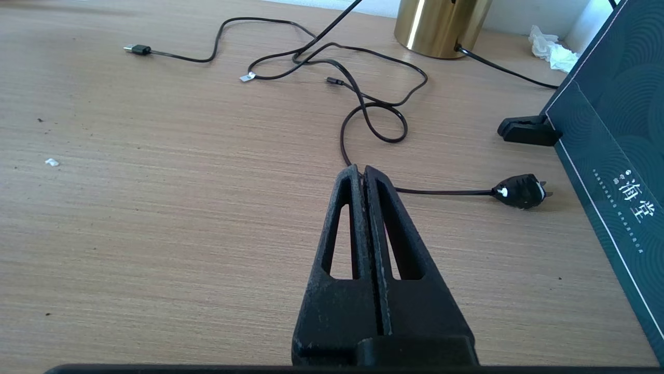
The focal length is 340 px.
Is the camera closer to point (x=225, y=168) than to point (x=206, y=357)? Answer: No
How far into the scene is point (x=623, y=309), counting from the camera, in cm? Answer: 25.6 centimetres
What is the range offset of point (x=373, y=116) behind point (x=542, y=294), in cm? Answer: 12.0 centimetres
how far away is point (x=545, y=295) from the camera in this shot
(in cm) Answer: 25.8 centimetres
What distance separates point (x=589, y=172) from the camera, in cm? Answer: 31.6 centimetres
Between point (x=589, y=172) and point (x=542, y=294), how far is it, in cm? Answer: 13.9 centimetres
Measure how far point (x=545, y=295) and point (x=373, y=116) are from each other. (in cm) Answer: 23.6 centimetres
